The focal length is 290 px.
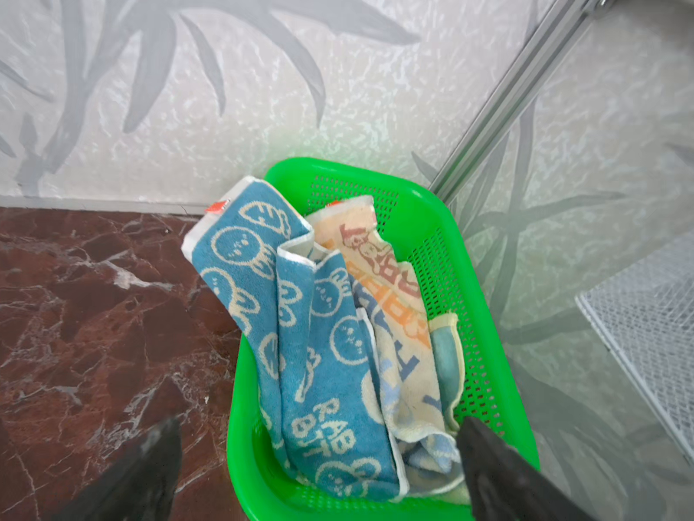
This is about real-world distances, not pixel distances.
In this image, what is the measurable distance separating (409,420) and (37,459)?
325mm

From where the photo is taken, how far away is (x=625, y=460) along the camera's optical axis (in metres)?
0.327

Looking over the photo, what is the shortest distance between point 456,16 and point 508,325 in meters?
0.372

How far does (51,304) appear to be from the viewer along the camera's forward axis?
281 mm

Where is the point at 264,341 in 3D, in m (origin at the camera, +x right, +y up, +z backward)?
(-0.070, -0.064, -0.239)

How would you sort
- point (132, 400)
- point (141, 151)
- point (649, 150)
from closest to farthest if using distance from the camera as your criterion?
point (132, 400), point (649, 150), point (141, 151)

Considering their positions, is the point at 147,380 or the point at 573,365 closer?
the point at 147,380

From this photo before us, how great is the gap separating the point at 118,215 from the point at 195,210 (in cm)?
9.6

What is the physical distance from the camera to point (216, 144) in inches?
14.85

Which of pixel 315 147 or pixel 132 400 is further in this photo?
pixel 315 147

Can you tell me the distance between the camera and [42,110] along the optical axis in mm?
290

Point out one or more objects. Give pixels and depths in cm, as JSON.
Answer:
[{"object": "striped towel", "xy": [389, 278], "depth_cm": 43.7}, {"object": "green basket", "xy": [473, 289], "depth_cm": 36.3}, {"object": "blue rabbit towel", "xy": [317, 344], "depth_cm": 31.5}]

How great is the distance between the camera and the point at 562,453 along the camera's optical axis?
0.377 metres

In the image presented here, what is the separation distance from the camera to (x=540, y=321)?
1.323 ft

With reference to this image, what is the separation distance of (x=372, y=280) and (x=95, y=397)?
32.9 cm

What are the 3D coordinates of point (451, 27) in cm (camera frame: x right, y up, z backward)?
(11.7, 25.0, -35.1)

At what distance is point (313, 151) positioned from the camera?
429mm

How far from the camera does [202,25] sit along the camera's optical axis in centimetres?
28.1
